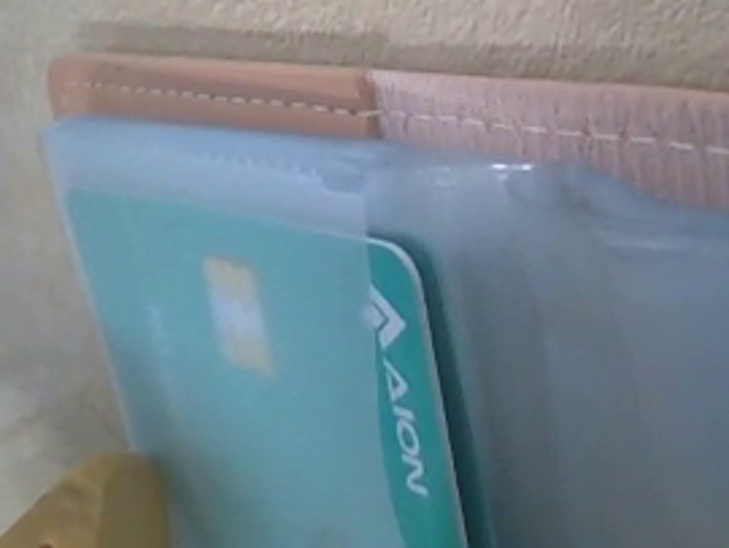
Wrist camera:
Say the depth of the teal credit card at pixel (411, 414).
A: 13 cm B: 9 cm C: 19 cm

B

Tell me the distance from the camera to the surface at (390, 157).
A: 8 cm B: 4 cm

A

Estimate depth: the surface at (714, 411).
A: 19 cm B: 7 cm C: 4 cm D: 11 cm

B

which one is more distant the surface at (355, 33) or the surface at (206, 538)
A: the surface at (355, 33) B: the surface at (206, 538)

B

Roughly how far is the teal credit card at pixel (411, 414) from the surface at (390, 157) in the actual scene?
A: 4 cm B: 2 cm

B

